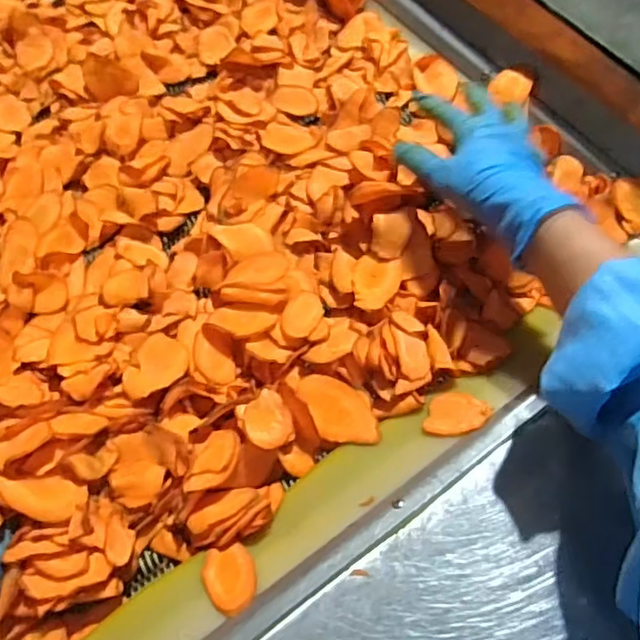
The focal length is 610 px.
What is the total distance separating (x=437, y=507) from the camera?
0.387 m

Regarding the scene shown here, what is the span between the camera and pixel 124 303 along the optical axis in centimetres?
51.6

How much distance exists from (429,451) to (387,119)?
1.082ft

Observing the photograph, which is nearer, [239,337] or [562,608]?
[562,608]

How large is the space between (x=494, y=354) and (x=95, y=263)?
34.4 centimetres

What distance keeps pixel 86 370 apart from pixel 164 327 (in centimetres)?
6.5

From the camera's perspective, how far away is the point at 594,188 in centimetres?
53.4

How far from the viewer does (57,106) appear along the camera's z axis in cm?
63.0

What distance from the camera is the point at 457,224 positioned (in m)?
0.521

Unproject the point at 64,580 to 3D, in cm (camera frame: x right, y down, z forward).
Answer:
(-16.2, 16.6, 38.9)

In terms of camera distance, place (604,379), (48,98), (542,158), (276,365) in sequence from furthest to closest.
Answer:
1. (48,98)
2. (542,158)
3. (276,365)
4. (604,379)

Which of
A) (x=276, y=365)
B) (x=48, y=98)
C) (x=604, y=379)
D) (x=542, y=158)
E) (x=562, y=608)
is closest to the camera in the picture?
(x=604, y=379)

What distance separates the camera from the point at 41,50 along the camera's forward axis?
65.4 centimetres

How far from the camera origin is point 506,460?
0.403 metres

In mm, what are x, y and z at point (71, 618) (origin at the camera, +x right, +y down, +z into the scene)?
(-166, 201, 409)

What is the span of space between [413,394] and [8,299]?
338 mm

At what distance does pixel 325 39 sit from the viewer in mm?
660

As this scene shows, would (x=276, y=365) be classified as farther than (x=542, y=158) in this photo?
No

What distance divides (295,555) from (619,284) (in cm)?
25.6

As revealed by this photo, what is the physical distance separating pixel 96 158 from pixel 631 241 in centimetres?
48.6

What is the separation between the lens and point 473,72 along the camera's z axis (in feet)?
2.041

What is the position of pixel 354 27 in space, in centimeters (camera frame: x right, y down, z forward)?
(3.7, -30.6, 65.8)

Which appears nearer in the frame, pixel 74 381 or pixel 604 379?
pixel 604 379
